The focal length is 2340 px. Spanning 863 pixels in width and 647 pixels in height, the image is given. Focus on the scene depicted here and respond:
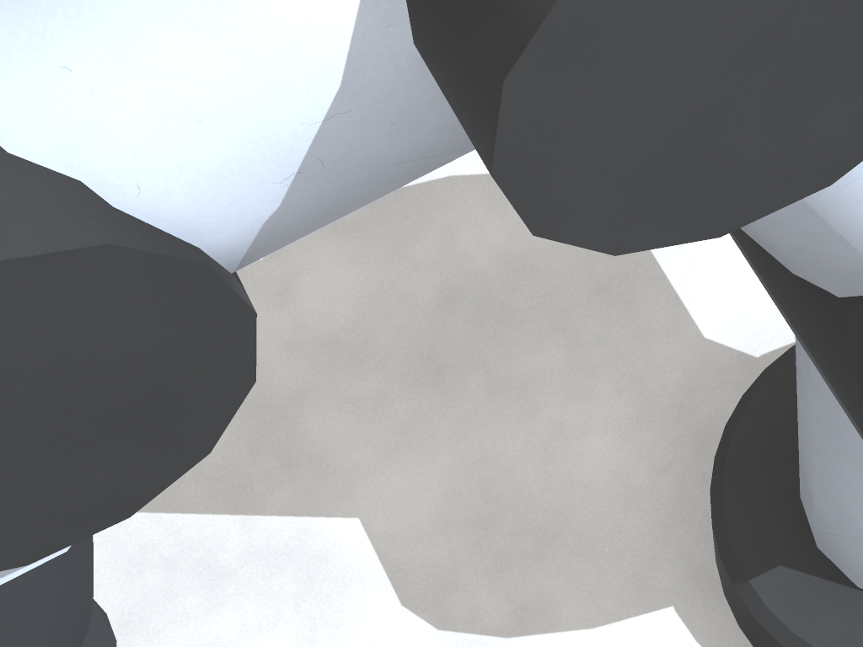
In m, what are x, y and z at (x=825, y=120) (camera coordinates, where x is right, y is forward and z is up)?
(0.067, 0.398, 0.034)

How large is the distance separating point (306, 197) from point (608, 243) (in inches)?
2.10

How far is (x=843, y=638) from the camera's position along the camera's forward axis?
671mm

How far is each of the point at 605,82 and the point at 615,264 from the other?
0.426m

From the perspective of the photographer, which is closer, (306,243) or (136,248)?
(136,248)

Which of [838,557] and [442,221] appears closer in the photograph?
[838,557]

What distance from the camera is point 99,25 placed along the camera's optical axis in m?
0.396

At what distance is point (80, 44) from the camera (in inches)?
15.64

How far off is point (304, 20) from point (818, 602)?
347 millimetres

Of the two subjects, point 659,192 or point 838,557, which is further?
point 838,557

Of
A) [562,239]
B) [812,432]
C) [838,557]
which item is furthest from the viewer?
[838,557]

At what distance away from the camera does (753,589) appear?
26.88 inches

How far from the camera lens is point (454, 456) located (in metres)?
0.759

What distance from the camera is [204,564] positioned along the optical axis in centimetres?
75.2

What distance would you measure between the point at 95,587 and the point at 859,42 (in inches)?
16.99

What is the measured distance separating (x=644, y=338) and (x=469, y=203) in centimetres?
8.2

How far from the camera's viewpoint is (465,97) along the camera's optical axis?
1.207 feet

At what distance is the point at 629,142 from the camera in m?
0.378

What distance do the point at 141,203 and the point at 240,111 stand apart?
26mm

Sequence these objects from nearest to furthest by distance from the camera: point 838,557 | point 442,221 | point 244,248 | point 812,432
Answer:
point 244,248
point 812,432
point 838,557
point 442,221

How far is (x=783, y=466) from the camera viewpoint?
70.1 cm

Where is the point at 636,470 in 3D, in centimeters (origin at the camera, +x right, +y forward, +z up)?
(6.5, 74.6, -4.7)

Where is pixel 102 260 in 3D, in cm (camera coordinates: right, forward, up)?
(-5.6, 39.9, 1.1)
